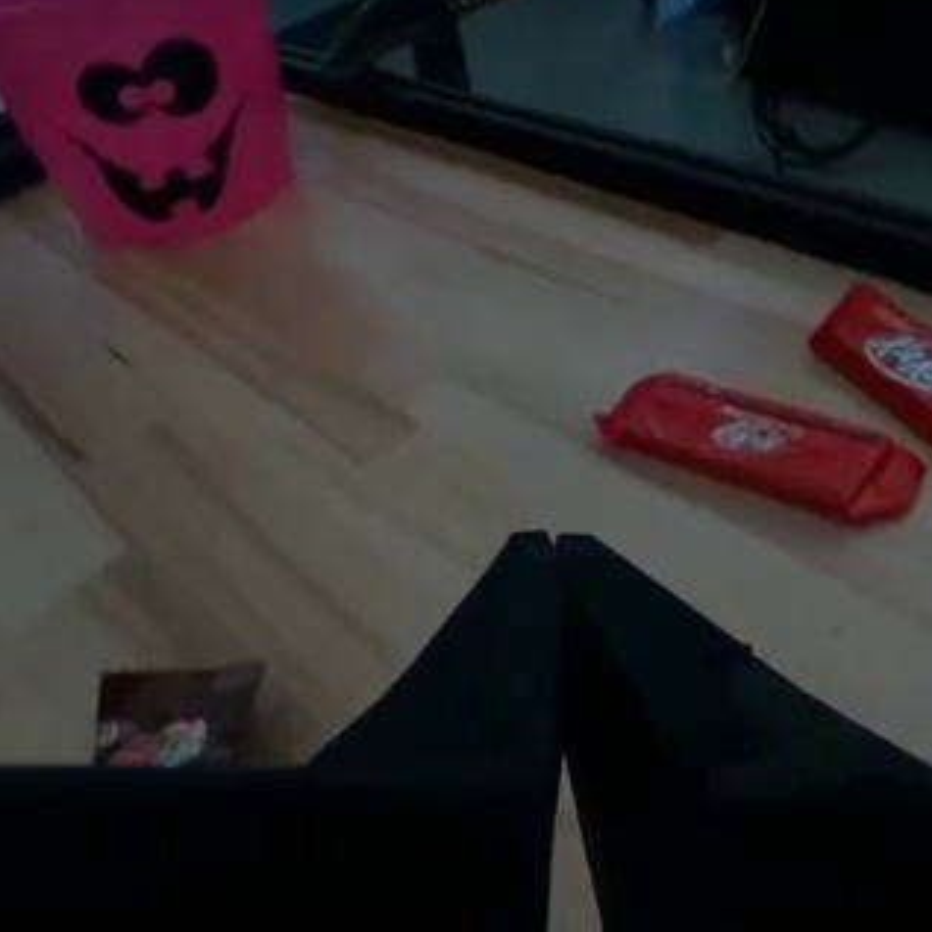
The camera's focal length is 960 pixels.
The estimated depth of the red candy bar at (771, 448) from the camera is 11 in.
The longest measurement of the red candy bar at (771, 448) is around 4 in.
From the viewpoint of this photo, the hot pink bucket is 15 in away.
